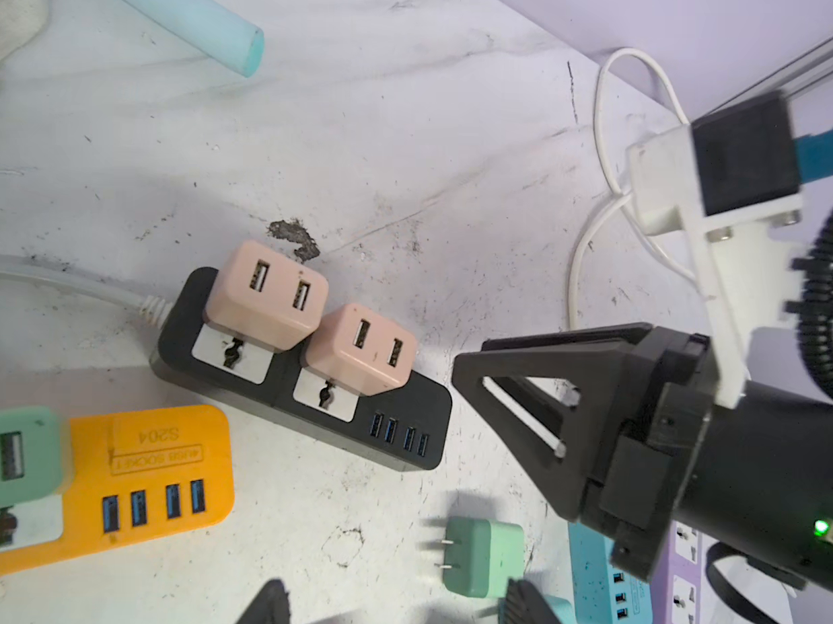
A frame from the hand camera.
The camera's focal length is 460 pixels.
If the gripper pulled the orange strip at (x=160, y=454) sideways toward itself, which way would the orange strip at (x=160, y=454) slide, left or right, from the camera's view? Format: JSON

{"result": "right"}

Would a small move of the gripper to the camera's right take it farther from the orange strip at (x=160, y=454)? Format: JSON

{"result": "yes"}

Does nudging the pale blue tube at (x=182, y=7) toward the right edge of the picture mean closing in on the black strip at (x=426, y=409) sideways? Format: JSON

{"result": "yes"}

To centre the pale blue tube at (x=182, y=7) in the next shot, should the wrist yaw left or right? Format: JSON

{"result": "left"}

